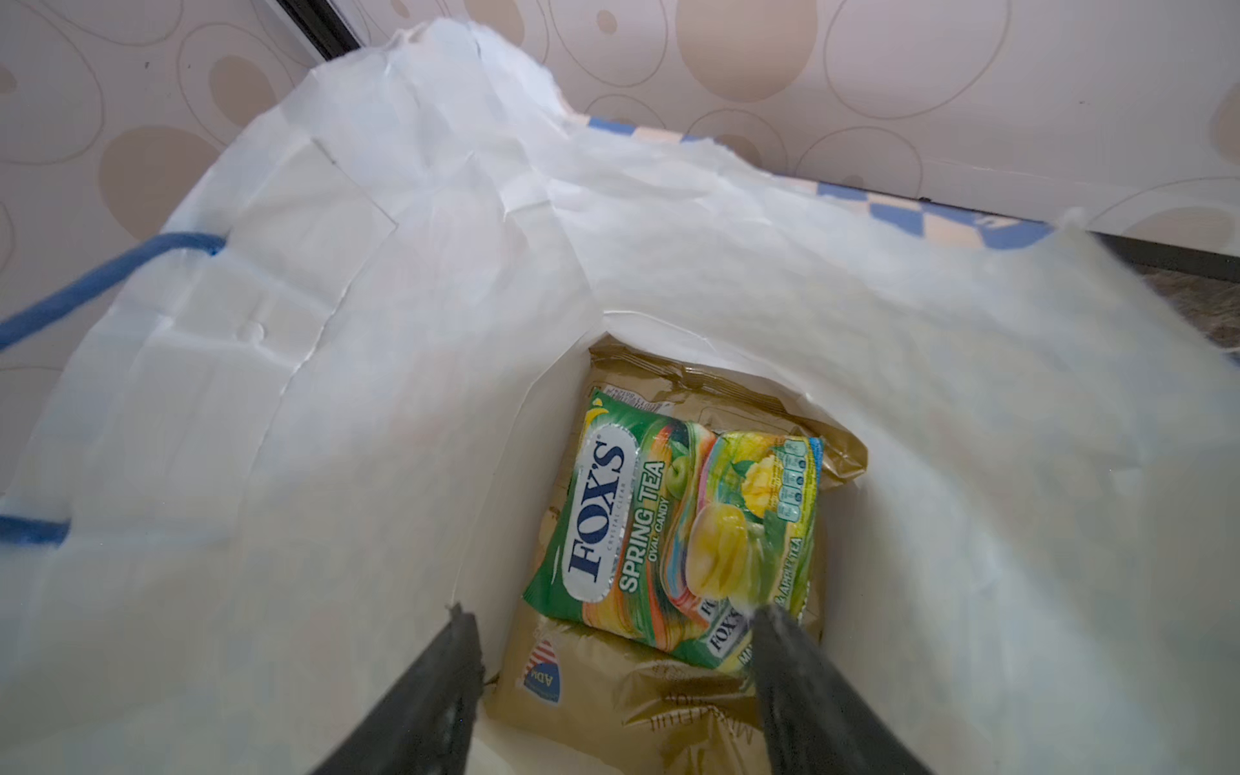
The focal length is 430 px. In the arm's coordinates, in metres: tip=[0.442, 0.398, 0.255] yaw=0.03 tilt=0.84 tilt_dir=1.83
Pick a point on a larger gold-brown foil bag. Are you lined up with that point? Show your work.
Larger gold-brown foil bag: pixel (670, 717)
Spot straight below the gripper: (684, 580)
Offset right in the picture ≈ -0.014 m
Offset up in the picture ≈ -0.068 m
Picture right, in the arm's axes = (cos(yaw), sin(yaw)) = (cos(0.03), sin(0.03)) = (1.000, 0.030)
Picture up, in the arm's axes = (-sin(yaw), cos(yaw)) = (-0.030, 1.000)
Move = offset right × picture right + offset up × picture up = -0.014 × (1.000, 0.030) + (-0.068) × (-0.030, 1.000) = (-0.012, -0.068) m
Goal = tip + move = (0.442, 0.398) + (-0.012, -0.068) = (0.430, 0.330) m
Distance to move = √((-0.012)² + (-0.068)²) = 0.069 m
Lined up (within 0.02 m)? 0.069 ≥ 0.02, so no
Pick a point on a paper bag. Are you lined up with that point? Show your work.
Paper bag: pixel (402, 321)
Spot straight below the gripper: (684, 580)
Offset right in the picture ≈ -0.100 m
Offset up in the picture ≈ 0.100 m
Picture right, in the arm's axes = (cos(yaw), sin(yaw)) = (cos(0.03), sin(0.03)) = (1.000, 0.030)
Picture up, in the arm's axes = (-sin(yaw), cos(yaw)) = (-0.030, 1.000)
Move = offset right × picture right + offset up × picture up = -0.100 × (1.000, 0.030) + 0.100 × (-0.030, 1.000) = (-0.103, 0.097) m
Goal = tip + move = (0.442, 0.398) + (-0.103, 0.097) = (0.339, 0.495) m
Distance to move = √((-0.103)² + 0.097²) = 0.141 m
Lined up (within 0.02 m)? 0.141 ≥ 0.02, so no
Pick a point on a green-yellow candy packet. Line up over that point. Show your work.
Green-yellow candy packet: pixel (670, 530)
Spot straight below the gripper: (684, 580)
Offset right in the picture ≈ -0.005 m
Offset up in the picture ≈ 0.024 m
Picture right, in the arm's axes = (cos(yaw), sin(yaw)) = (cos(0.03), sin(0.03)) = (1.000, 0.030)
Picture up, in the arm's axes = (-sin(yaw), cos(yaw)) = (-0.030, 1.000)
Move = offset right × picture right + offset up × picture up = -0.005 × (1.000, 0.030) + 0.024 × (-0.030, 1.000) = (-0.006, 0.024) m
Goal = tip + move = (0.442, 0.398) + (-0.006, 0.024) = (0.436, 0.422) m
Distance to move = √((-0.006)² + 0.024²) = 0.025 m
Lined up before moving (within 0.02 m)? 0.025 ≥ 0.02, so no
